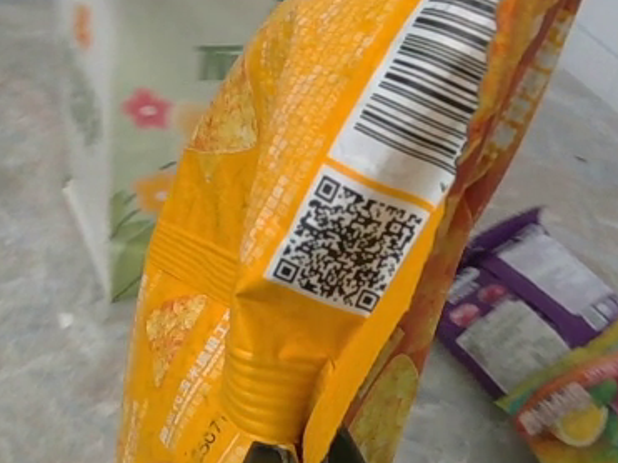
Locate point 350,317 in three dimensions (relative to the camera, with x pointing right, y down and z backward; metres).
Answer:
(0.005, 0.010, -0.079)

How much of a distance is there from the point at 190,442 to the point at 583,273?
0.372 meters

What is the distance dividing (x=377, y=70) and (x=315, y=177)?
0.014 meters

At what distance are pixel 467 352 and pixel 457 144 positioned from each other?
33.3 cm

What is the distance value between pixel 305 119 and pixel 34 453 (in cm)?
30.7

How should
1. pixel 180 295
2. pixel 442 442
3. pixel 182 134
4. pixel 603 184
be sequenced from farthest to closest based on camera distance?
pixel 603 184
pixel 442 442
pixel 182 134
pixel 180 295

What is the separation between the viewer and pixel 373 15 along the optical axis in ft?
0.264

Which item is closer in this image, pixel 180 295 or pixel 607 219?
pixel 180 295

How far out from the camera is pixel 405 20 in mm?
76

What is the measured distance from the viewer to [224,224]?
13.3 centimetres

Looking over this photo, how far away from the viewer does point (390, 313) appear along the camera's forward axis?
78 millimetres

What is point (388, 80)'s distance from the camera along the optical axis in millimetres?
75

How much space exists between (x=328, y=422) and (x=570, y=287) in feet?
1.227

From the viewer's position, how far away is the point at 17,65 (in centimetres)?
56.6

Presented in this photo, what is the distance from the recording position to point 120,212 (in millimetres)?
345

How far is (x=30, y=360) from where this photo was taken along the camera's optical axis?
36.3 centimetres

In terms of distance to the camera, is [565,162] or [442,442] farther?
[565,162]

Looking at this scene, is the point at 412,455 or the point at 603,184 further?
the point at 603,184

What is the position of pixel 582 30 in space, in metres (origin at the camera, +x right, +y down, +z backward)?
(0.292, -0.215, -0.697)

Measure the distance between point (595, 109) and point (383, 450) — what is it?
2.042 feet

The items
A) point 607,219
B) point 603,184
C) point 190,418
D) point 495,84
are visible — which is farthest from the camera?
point 603,184

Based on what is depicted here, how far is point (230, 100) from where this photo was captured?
0.458 ft

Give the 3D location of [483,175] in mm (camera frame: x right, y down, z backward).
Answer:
(24, -8, -91)
